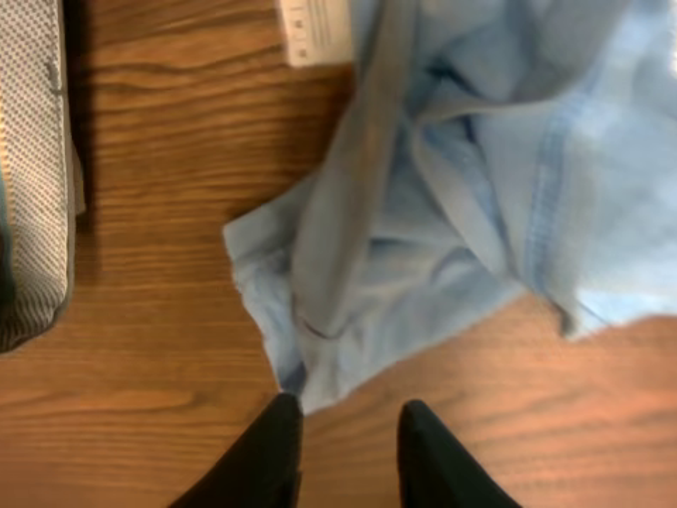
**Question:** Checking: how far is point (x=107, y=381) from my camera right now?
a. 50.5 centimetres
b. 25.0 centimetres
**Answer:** b

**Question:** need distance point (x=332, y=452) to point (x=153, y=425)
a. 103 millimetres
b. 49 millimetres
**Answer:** a

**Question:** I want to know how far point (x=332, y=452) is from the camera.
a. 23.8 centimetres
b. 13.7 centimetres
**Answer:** a

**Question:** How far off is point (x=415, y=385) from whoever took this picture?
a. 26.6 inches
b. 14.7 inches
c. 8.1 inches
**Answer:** c

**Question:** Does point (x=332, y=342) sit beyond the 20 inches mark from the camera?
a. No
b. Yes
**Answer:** a

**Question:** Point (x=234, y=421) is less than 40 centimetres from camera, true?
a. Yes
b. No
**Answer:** a

